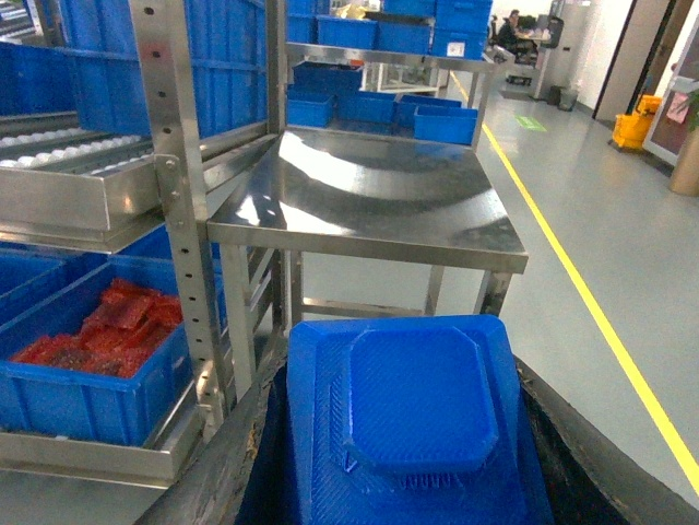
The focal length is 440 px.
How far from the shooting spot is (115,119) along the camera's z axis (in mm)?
1015

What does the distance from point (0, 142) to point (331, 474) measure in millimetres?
1069

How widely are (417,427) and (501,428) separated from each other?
0.055ft

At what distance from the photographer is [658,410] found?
154.0 centimetres

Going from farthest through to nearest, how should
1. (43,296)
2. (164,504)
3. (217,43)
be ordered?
(43,296) > (217,43) > (164,504)

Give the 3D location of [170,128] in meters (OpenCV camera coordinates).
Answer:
(-0.270, -0.206, 0.628)

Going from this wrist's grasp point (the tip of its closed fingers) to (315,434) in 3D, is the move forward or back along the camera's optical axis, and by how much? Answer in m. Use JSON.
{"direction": "back", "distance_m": 0.026}

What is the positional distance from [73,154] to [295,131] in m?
0.616

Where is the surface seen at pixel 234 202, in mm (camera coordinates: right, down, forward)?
(-236, -131, 828)

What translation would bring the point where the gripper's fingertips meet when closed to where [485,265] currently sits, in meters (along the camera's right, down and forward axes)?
(0.204, -0.036, 0.655)

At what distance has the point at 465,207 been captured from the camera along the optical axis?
0.901 meters

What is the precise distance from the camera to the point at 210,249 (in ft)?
2.566

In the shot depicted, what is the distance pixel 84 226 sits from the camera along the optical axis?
573 millimetres

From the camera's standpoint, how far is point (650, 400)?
5.182 feet

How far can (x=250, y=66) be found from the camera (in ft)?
3.729

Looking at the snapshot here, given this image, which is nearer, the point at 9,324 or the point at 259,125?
the point at 9,324

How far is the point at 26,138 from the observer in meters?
0.892

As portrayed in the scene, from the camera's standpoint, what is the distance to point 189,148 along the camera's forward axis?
656mm

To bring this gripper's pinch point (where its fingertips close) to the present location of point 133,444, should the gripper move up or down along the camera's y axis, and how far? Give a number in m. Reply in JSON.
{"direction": "down", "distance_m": 0.311}

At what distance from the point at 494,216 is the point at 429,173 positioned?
0.255 metres

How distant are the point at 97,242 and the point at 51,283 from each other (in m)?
0.727

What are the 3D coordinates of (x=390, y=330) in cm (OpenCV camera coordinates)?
(0.5, 1.1, 8.1)

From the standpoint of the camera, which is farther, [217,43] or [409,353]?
[217,43]

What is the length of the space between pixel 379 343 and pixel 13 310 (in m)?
1.280

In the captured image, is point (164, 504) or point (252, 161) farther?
point (252, 161)

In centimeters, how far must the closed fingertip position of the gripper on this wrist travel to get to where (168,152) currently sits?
64.9

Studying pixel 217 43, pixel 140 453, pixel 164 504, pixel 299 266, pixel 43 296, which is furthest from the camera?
pixel 299 266
